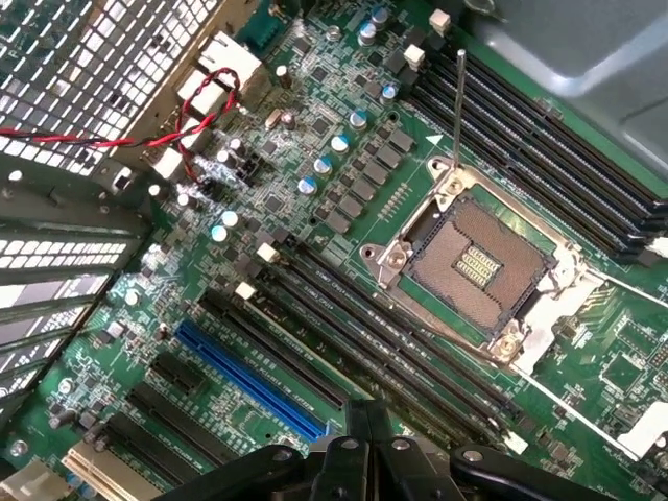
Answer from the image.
depth from camera for pixel x=525, y=44
A rough figure will do. Say it as you would aloud.
twenty centimetres
depth from camera for the CPU socket seen at x=475, y=262
A rough figure will do. Say it as you would aloud.
twenty-one centimetres
depth from camera for pixel x=47, y=170
A rough figure will do. Say it as you would aloud.
fifteen centimetres
